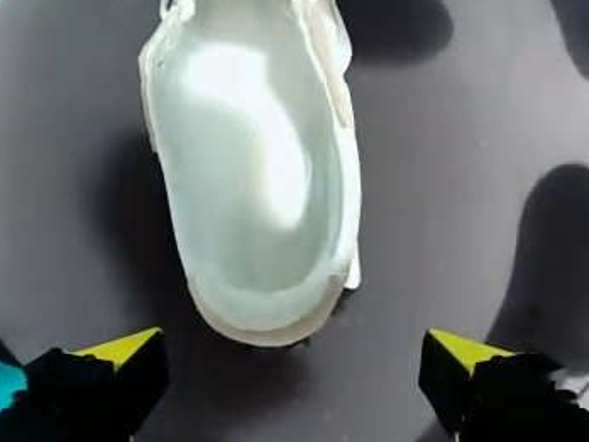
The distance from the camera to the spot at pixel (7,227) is 24.0 centimetres.
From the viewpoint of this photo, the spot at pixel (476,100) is 22.6 centimetres away.
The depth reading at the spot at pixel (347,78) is 23.1 centimetres.
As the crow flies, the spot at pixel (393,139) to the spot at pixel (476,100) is 7.4 centimetres.
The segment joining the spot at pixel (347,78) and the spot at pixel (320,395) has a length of 21.9 centimetres.
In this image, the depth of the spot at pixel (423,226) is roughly 22.6 centimetres.
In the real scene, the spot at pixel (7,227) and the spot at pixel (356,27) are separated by 33.3 centimetres, point to point.
